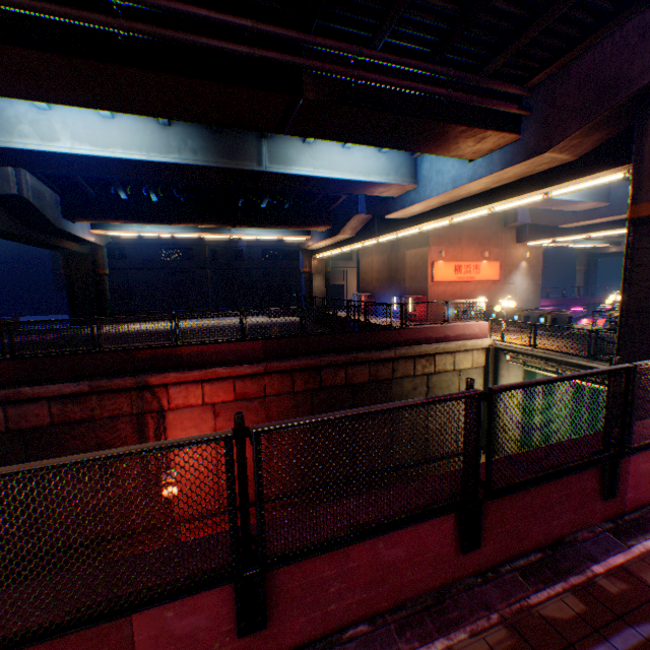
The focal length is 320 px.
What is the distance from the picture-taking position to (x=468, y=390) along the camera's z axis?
3.11 metres

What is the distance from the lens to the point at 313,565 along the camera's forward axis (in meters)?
2.93

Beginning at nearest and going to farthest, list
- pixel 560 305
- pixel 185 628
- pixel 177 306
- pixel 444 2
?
pixel 185 628 < pixel 444 2 < pixel 560 305 < pixel 177 306

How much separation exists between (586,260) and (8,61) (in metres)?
65.5

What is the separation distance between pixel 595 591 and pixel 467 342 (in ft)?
45.9

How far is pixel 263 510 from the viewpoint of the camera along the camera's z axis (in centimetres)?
252

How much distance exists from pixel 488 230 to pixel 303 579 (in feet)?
96.0

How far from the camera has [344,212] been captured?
76.2ft

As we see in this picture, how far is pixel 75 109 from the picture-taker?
35.2 feet

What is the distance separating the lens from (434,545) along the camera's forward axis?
3.41 meters

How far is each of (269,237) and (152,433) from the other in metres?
22.0

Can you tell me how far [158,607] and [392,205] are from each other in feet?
58.6

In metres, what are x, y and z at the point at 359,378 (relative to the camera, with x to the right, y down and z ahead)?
(1.56, 2.44, 14.86)

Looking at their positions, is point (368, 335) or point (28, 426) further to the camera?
point (368, 335)

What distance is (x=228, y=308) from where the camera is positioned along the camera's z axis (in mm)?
33844

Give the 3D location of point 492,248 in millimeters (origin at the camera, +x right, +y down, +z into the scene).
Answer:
(13936, -6396, 27109)

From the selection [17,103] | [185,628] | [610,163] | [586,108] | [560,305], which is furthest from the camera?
[560,305]

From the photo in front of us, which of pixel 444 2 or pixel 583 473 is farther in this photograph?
pixel 444 2

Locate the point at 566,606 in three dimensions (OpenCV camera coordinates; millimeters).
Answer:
(2454, 2867, 3307)

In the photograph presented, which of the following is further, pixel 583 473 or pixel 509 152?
pixel 509 152

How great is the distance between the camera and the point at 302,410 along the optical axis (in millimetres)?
14133

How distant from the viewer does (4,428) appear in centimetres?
1059

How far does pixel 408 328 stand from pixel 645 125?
1004 centimetres
